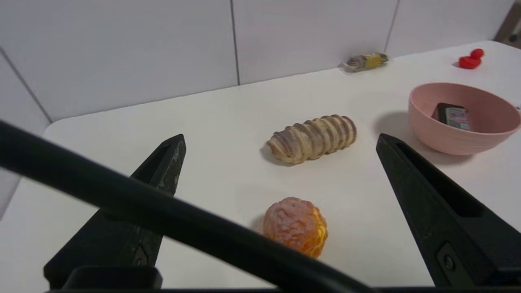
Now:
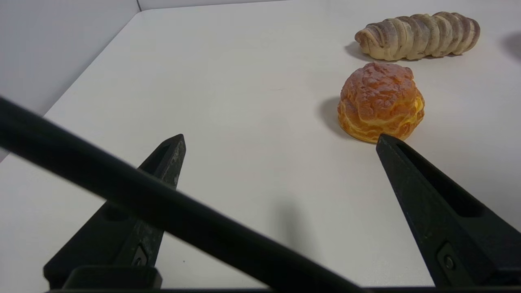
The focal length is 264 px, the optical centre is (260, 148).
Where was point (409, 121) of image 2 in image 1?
[317, 246]
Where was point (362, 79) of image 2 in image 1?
[277, 225]
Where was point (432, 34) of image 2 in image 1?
[324, 140]
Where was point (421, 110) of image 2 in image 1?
[324, 233]
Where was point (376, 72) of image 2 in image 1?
[286, 218]
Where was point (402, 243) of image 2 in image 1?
out of view
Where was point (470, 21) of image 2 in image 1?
[348, 122]
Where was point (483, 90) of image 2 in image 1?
[367, 184]
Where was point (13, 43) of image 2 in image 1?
out of view
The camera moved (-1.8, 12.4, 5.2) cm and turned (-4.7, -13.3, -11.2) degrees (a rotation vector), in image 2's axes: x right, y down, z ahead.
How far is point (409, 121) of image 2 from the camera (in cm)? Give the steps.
Same point in image 1: (317, 246)
Lens distortion: small
Without the rotation = (317, 246) rotated by (4.7, 13.3, 11.2) degrees = (363, 244)
Disparity in y = 244 - 121 = 123 px
Pixels from centre = 244 - 148 = 96 px
Depth = (focal length * move down - pixels from centre * move ahead) / disparity = (264 * 12.4 - 96 * 5.2) / 123 = (3273.6 - 499.2) / 123 = 2774.4 / 123 = 22.6 cm
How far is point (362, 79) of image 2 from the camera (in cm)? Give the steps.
Same point in image 1: (277, 225)
Lens distortion: small
Without the rotation = (277, 225) rotated by (4.7, 13.3, 11.2) degrees = (325, 212)
Disparity in y = 212 - 79 = 133 px
Pixels from centre = 212 - 148 = 64 px
Depth = (focal length * move down - pixels from centre * move ahead) / disparity = (264 * 12.4 - 64 * 5.2) / 133 = (3273.6 - 332.8) / 133 = 2940.8 / 133 = 22.1 cm
